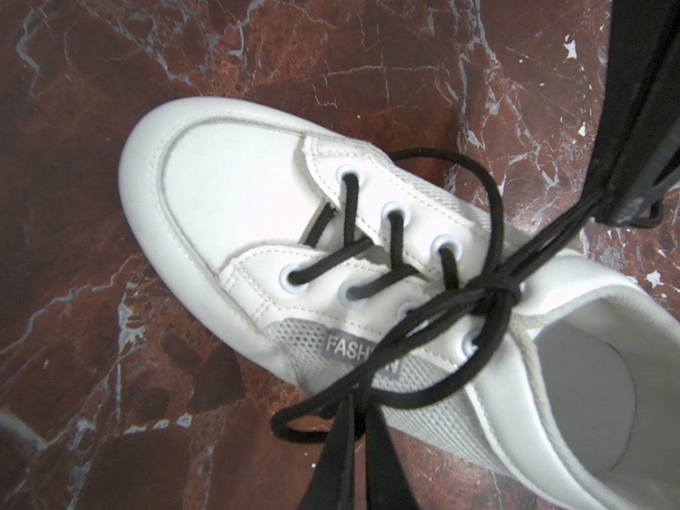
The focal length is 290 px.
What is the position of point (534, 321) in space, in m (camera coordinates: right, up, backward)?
(0.055, -0.017, -0.076)

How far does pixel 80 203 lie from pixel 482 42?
0.228 meters

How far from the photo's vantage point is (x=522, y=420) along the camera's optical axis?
77mm

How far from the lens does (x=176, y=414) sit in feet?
0.447

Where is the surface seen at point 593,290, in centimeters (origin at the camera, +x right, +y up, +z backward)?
(7.4, -1.0, -7.8)

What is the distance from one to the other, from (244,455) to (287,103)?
163mm

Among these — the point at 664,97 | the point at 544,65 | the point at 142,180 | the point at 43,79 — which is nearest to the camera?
the point at 664,97

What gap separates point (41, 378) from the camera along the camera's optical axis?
134 mm

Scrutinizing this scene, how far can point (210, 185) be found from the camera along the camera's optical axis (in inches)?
3.92

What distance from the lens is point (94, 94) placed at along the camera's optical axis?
147mm

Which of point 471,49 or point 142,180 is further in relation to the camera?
point 471,49

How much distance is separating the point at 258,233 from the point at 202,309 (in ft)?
0.107

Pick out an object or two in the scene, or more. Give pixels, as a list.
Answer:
- black laces (500,289)

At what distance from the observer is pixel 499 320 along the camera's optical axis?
73 millimetres

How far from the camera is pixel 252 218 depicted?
0.324 feet

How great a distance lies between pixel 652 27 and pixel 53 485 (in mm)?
256

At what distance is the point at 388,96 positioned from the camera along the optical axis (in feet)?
0.518

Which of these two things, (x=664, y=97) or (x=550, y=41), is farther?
(x=550, y=41)
